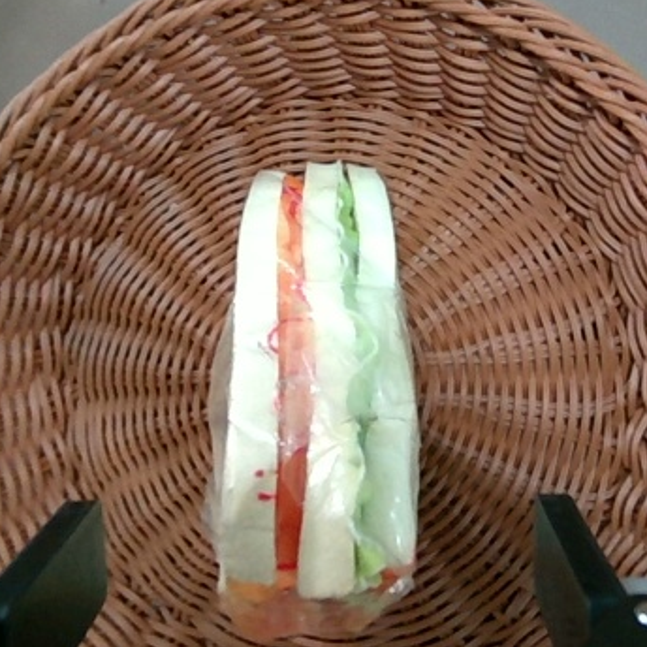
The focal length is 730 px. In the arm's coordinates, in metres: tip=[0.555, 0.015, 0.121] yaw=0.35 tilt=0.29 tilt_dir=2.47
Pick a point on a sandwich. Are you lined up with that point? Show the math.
Sandwich: at (316, 399)
Spot straight below the gripper: (324, 463)
Error right in the image ~ -0.005 m
Error up in the image ~ 0.013 m
Image right, in the arm's axes = (cos(yaw), sin(yaw)) = (cos(0.35), sin(0.35)) = (0.939, 0.343)
Image up, in the arm's axes = (-sin(yaw), cos(yaw)) = (-0.343, 0.939)
Move = error right * image right + error up * image up = -0.005 * (0.939, 0.343) + 0.013 * (-0.343, 0.939) = (-0.009, 0.010) m
Goal = tip + move = (0.555, 0.015) + (-0.009, 0.010) = (0.546, 0.025) m
Distance to move = sqrt((-0.009)**2 + 0.010**2) = 0.013 m
Lined up (within 0.02 m)? 0.013 < 0.02, so yes
